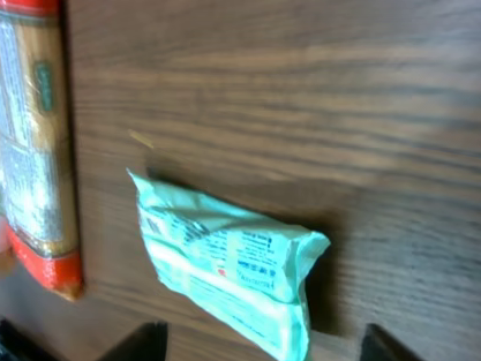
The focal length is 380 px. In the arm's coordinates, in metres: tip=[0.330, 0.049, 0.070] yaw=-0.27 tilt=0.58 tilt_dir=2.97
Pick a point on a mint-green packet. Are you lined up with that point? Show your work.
Mint-green packet: at (232, 257)
Spot straight below the gripper: (367, 216)
Gap right in the picture ≈ -0.048 m
Gap up in the picture ≈ -0.024 m
Picture right, in the arm's axes = (cos(yaw), sin(yaw)) = (cos(-0.27), sin(-0.27)) = (0.964, -0.267)
Picture up, in the arm's axes = (-sin(yaw), cos(yaw)) = (0.267, 0.964)
Move = gap right × picture right + gap up × picture up = -0.048 × (0.964, -0.267) + (-0.024) × (0.267, 0.964) = (-0.053, -0.010) m
Target = tip + move = (0.330, 0.049) + (-0.053, -0.010) = (0.277, 0.039) m
Distance to move = √((-0.053)² + (-0.010)²) = 0.054 m
Lined up (within 0.02 m)? 0.054 ≥ 0.02, so no
